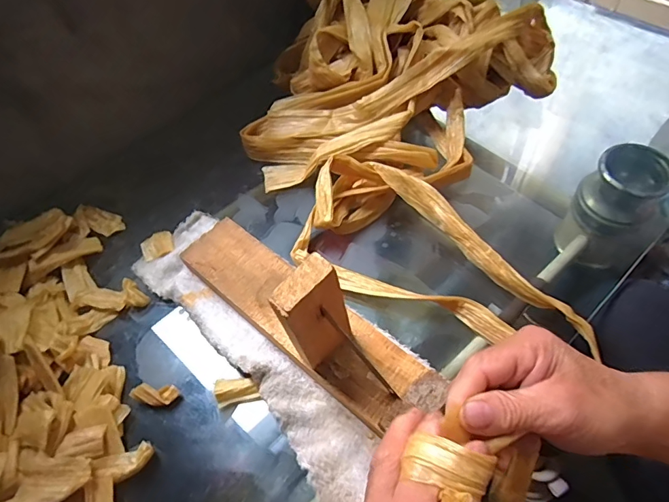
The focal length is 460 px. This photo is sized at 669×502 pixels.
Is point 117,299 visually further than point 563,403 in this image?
Yes

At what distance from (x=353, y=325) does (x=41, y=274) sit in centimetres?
30.6

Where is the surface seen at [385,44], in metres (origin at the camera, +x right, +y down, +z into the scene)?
(0.055, -0.225, 0.497)

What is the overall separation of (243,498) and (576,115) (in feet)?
4.03

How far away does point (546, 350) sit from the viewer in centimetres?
26.3

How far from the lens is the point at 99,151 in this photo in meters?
0.52

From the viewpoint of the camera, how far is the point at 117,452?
0.34 m

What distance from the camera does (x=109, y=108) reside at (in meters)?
0.51

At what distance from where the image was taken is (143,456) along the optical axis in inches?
13.16

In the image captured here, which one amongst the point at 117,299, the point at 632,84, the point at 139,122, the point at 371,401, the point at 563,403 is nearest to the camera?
the point at 563,403

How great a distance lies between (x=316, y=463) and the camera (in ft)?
1.08

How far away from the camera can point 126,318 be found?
1.371ft

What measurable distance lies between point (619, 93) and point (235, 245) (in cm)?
132.5

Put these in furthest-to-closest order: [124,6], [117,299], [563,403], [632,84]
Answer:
[632,84] → [124,6] → [117,299] → [563,403]

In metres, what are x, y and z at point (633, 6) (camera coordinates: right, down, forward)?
(0.930, -0.759, 1.419)

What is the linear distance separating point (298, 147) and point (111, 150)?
8.74 inches

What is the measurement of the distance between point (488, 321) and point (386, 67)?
29.5cm

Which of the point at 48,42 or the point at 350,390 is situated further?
the point at 48,42

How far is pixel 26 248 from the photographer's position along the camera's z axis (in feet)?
1.45

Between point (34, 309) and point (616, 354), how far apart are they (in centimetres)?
48.7

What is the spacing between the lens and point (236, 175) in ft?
1.66

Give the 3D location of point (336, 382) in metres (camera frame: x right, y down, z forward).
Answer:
(0.001, 0.099, 0.343)
